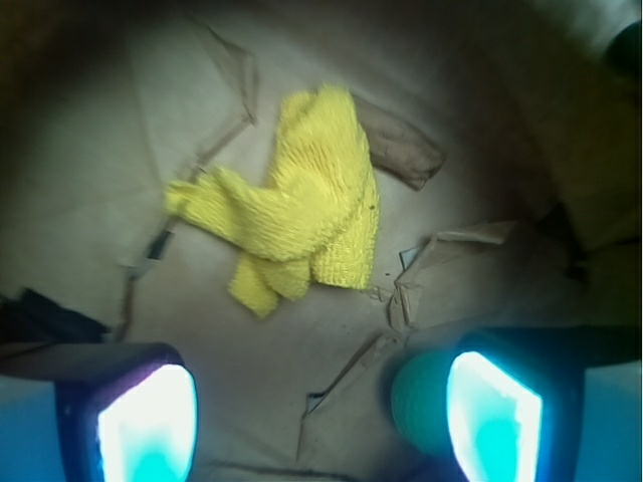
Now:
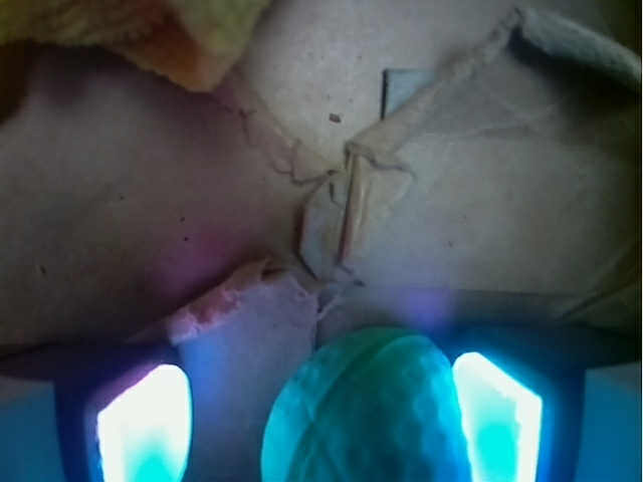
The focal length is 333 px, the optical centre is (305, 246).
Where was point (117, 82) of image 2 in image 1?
[312, 287]
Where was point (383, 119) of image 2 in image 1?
[405, 270]
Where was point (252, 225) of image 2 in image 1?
[370, 321]
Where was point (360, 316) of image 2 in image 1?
[420, 343]
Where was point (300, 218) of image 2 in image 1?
[386, 313]
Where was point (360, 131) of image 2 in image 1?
[398, 276]
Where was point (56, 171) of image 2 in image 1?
[298, 323]
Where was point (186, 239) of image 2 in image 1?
[348, 333]
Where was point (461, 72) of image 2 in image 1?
[426, 248]
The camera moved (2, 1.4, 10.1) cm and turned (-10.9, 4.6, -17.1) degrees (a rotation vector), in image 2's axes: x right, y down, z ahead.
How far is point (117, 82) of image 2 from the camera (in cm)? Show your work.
In image 1: (312, 287)
Lens distortion: too large to triangulate
Depth ≈ 5.0 cm
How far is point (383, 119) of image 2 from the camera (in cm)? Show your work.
In image 1: (405, 270)
Lens distortion: small
With the camera's turn undone = (405, 270) rotated by (10.9, -4.6, 17.1) degrees = (375, 231)
Shift in y = 231 − 119 = 112 px
Pixels from centre = 231 − 246 = -15 px
Depth = (focal length × move down − pixels from centre × move ahead) ÷ shift = (333 × 1.4 − (-15) × 10.1) ÷ 112 = (466.2 − (-151.5)) ÷ 112 = 617.7 ÷ 112 = 5.5 cm
